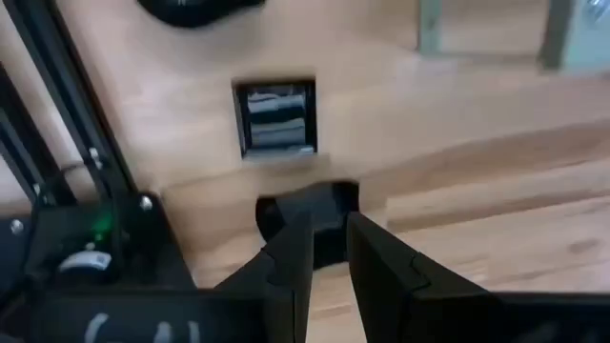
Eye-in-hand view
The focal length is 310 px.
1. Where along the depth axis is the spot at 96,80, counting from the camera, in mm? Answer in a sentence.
From the viewpoint of this photo, the spot at 96,80 is 231mm away.
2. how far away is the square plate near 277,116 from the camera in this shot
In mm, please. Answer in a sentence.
The square plate near 277,116 sits 252mm from the camera.
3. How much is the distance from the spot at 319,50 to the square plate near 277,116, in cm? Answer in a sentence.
The real-world distance between the spot at 319,50 and the square plate near 277,116 is approximately 6.1cm.
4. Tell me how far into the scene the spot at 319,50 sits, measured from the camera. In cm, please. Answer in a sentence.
Seen from the camera, the spot at 319,50 lies at a depth of 23.7cm.
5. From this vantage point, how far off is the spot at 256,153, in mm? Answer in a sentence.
The camera is separated from the spot at 256,153 by 265mm.
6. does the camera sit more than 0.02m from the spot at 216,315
yes
